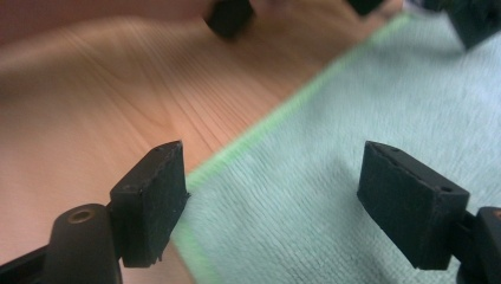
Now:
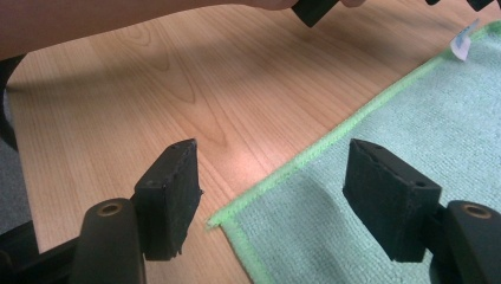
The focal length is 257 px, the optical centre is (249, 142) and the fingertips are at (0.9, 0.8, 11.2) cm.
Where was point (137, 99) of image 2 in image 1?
[77, 91]
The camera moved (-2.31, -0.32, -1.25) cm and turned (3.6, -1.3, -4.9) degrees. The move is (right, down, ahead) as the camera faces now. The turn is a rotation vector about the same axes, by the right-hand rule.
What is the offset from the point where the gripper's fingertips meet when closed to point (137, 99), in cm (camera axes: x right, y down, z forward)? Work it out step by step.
Same point in image 1: (77, 91)
Lens distortion: small
With the camera's turn undone = (77, 91) rotated by (-3.6, 1.3, 4.9) degrees = (91, 94)
Parallax in x = 91 - 137 = -46 px
Pixels from centre = 91 - 249 = -158 px
Depth = (focal length * move right - pixels from centre * move ahead) / parallax = (257 * (-2.31) - (-158) * (-1.25)) / (-46) = (-593.67 - 197.5) / (-46) = -791.17 / (-46) = 17.2 cm
Right of the camera = (x - centre x) * depth / focal length = (137 - 249) * 17.2 / 257 = -7.5 cm
Down from the camera = (y - centre y) * depth / focal length = (99 - 142) * 17.2 / 257 = -2.9 cm
From the fingertips = (right, down, depth) - fingertips = (-7.5, -2.9, 17.2) - (0.9, 0.8, 11.2) = (-8.4, -3.7, 6.0) cm
Between the fingers? no
